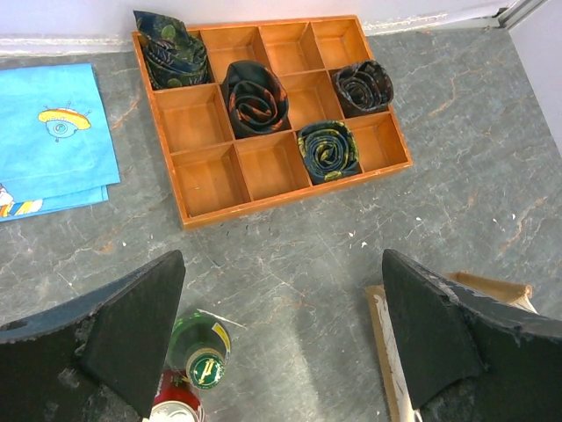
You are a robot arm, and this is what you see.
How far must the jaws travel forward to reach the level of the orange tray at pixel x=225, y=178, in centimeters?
~25.7 cm.
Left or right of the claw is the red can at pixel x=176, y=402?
Left.
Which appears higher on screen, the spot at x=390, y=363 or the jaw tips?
The jaw tips.
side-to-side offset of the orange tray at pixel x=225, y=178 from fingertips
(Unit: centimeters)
Left by 8.0 cm.
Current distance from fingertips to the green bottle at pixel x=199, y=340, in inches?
~7.5 in.
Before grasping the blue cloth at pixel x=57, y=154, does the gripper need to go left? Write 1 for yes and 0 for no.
1
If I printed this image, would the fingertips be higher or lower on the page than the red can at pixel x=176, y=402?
Higher.
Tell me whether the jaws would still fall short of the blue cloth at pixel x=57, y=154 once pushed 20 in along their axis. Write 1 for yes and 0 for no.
0
